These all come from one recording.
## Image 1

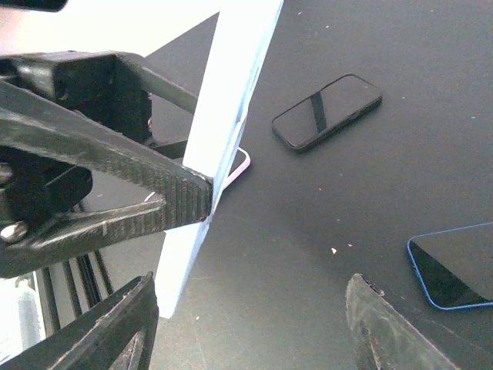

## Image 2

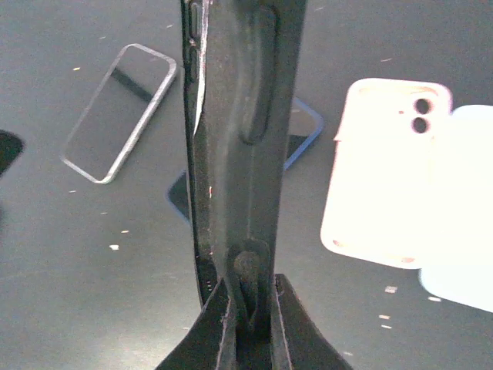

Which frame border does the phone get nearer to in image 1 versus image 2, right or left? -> Right.
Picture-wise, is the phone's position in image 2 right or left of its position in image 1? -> Left.
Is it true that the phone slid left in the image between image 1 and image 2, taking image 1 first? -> Yes.
